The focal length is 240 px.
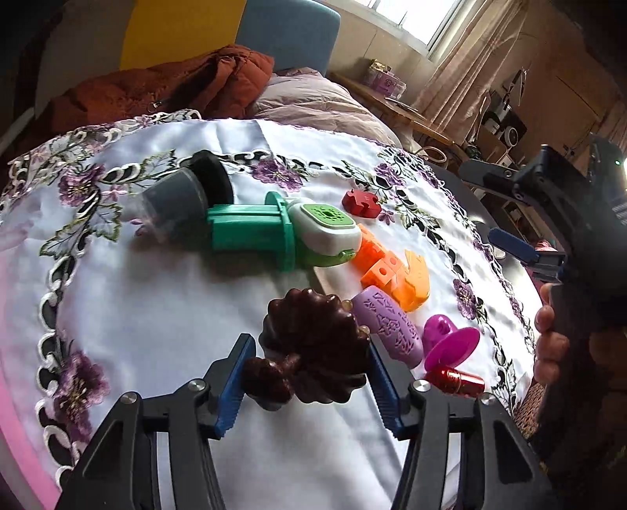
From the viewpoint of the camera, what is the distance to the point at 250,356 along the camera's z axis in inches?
4.06

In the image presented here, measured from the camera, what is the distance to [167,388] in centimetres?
11.0

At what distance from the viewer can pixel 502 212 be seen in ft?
5.878

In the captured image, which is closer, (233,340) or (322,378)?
(322,378)

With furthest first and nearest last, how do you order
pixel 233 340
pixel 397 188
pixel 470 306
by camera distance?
pixel 397 188, pixel 470 306, pixel 233 340

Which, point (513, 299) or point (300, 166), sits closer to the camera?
point (300, 166)

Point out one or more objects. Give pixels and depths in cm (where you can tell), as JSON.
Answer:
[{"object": "pink-rimmed tray", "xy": [12, 414]}, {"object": "white embroidered cloth", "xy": [156, 305], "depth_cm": 13.4}]

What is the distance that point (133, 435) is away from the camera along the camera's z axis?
0.044m

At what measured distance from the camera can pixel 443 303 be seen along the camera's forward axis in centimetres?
23.9

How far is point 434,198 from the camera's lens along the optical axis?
393 mm

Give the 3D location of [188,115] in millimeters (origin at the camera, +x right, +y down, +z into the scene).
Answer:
(-193, -255, 292)

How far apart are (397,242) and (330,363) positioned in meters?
0.212

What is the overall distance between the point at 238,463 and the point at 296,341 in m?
0.084

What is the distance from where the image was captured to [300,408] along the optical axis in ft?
0.437

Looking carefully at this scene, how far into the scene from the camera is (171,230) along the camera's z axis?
146 millimetres

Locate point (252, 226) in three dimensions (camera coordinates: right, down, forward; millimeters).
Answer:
(-38, -33, 162)

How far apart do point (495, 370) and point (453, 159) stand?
1.725 metres
